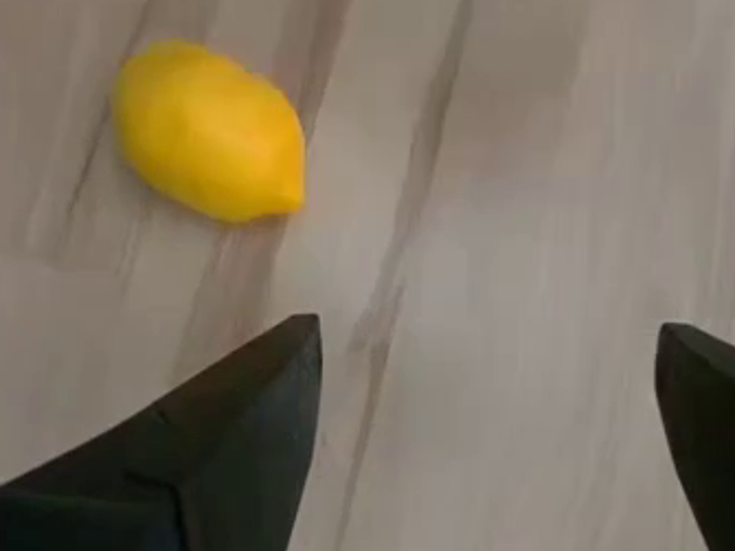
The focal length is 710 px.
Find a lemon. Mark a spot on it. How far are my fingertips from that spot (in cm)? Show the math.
Where the fingertips would meet: pixel (500, 348), depth ≈ 10.9 cm
Lemon: pixel (211, 137), depth ≈ 21.5 cm
Ahead = object depth - fingertip depth = 21.5 - 10.9 = 10.6 cm
Right of the fingertips ≈ -7.7 cm
Down from the fingertips ≈ -4.6 cm
Straight-line distance = √(ahead² + right² + down²) = √(10.6² + (-7.7)² + (-4.6)²) = 13.9 cm
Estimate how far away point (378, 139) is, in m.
0.27
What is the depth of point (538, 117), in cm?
28.4
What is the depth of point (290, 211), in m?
0.26
